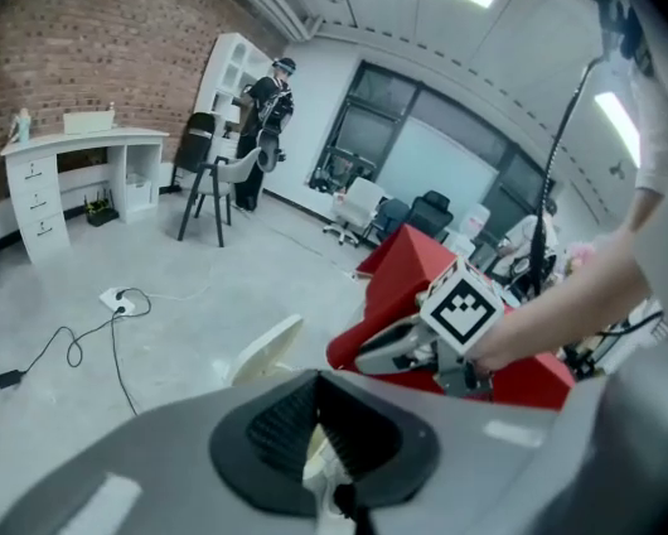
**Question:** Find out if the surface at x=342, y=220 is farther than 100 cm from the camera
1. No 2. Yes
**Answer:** 2

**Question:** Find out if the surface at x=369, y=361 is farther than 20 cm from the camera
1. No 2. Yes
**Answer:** 2

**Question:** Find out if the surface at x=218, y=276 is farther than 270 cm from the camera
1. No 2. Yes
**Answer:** 1

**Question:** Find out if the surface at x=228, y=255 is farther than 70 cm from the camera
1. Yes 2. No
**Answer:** 1

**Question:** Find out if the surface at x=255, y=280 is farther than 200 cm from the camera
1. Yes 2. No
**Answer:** 2

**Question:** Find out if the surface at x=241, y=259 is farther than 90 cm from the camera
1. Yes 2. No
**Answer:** 1

